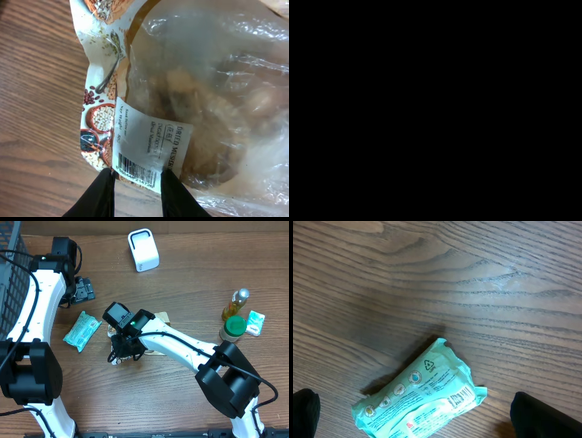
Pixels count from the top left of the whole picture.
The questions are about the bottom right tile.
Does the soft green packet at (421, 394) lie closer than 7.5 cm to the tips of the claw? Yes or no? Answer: no
